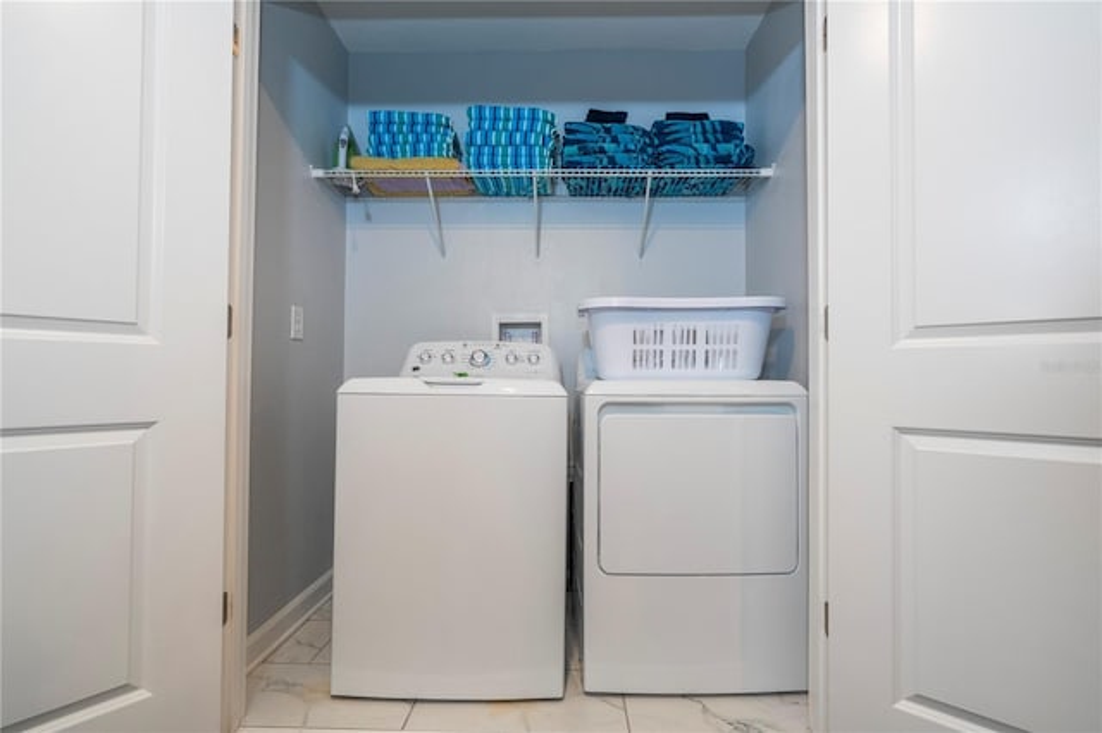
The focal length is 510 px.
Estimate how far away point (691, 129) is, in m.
1.93
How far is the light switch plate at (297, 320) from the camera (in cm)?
186.3
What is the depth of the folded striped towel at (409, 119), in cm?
198.2
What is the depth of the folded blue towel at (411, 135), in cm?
198.6
